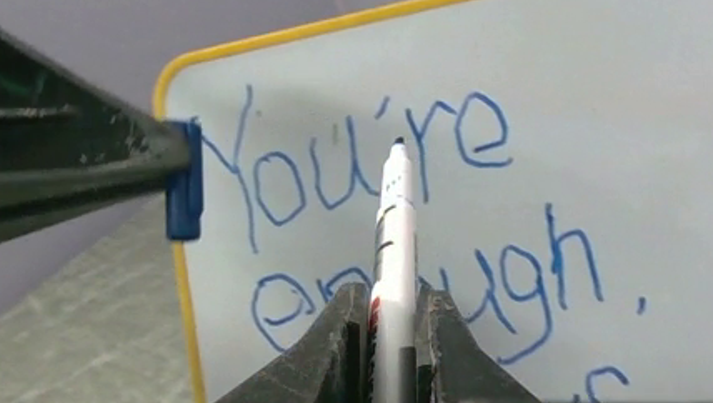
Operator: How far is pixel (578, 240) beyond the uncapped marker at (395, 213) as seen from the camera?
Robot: Approximately 14.7 centimetres.
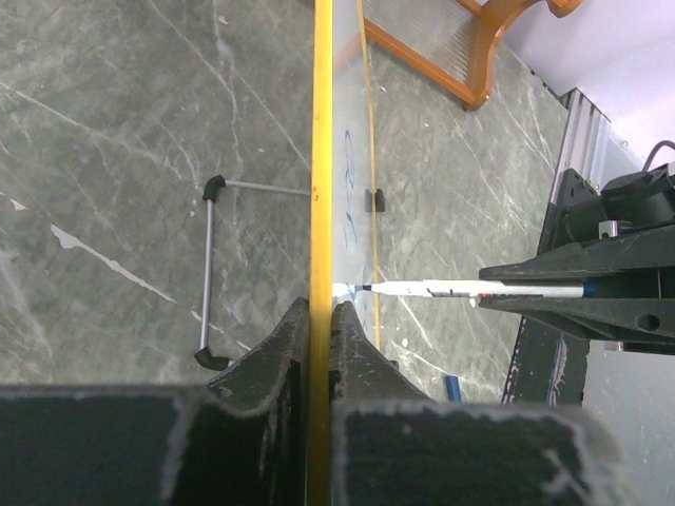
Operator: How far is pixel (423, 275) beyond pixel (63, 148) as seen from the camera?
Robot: Approximately 13.6 centimetres.
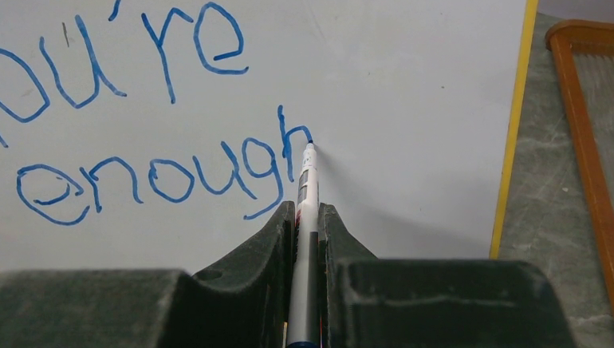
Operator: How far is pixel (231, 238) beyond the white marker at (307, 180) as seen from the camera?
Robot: Approximately 6.5 centimetres.
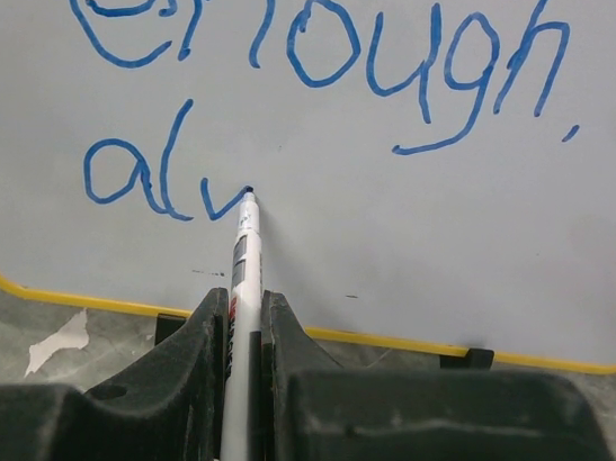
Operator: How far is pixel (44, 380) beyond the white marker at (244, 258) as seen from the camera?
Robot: Approximately 6.3 centimetres.
